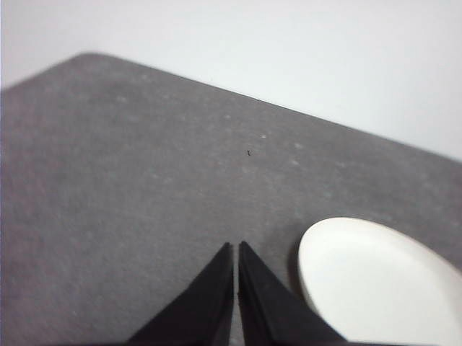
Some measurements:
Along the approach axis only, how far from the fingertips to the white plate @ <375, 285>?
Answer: roughly 161 millimetres
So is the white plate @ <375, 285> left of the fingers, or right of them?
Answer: right
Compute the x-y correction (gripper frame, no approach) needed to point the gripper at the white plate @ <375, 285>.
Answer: right 136 millimetres; down 146 millimetres
